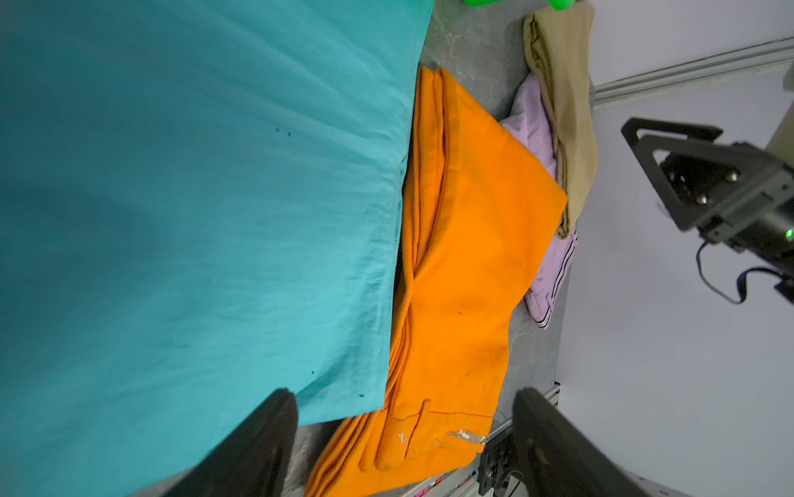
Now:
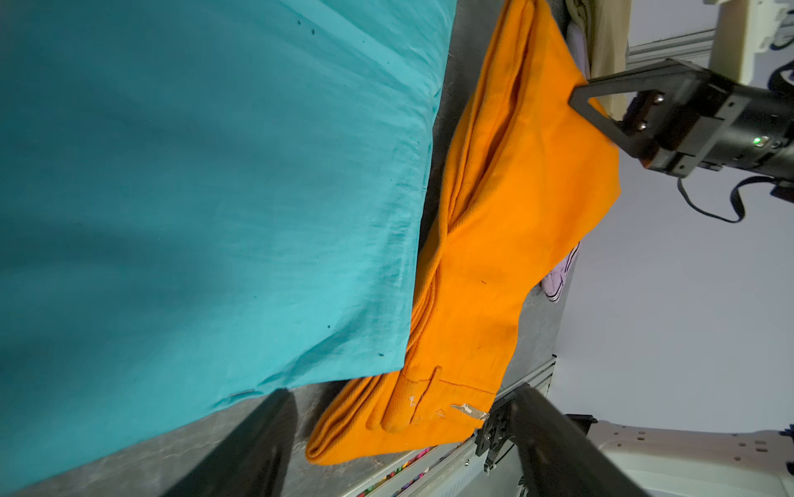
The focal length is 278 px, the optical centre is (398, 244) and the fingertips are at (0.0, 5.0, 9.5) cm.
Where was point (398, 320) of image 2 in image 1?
[376, 362]
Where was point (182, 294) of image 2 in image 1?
[179, 356]
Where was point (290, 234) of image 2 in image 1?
[274, 294]
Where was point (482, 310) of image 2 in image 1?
[464, 338]
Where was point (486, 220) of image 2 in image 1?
[449, 257]
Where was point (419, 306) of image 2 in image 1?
[395, 348]
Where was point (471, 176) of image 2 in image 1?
[427, 222]
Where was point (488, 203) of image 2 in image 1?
[444, 242]
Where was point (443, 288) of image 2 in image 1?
[417, 328]
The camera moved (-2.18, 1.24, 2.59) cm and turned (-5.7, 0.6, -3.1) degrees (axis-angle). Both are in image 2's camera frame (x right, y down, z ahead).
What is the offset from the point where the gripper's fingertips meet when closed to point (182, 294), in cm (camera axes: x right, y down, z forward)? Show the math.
Match in image 1: (179, 356)
Lens distortion: small, but non-square pixels can throw off triangulation
Estimated depth ≈ 11.6 cm
Right of the camera = (x - centre x) × depth / focal length = (182 - 398) × 11.6 / 278 = -9.0 cm
Down from the camera = (y - centre y) × depth / focal length = (294 - 244) × 11.6 / 278 = 2.1 cm
Offset = (right, down, depth) - fingertips = (-9.0, 2.1, 11.6) - (0.0, 5.0, 9.5) = (-9.0, -2.9, 2.1) cm
Would closing now pinch that exact spot? no
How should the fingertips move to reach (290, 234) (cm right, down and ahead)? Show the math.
Match in image 1: (274, 294)
Lens distortion: small, but non-square pixels can throw off triangulation
Estimated depth ≈ 14.0 cm
Right of the camera = (x - centre x) × depth / focal length = (290 - 398) × 14.0 / 278 = -5.4 cm
Down from the camera = (y - centre y) × depth / focal length = (234 - 244) × 14.0 / 278 = -0.5 cm
Offset = (right, down, depth) - fingertips = (-5.4, -0.5, 14.0) - (0.0, 5.0, 9.5) = (-5.4, -5.5, 4.5) cm
Would closing now pinch that exact spot? no
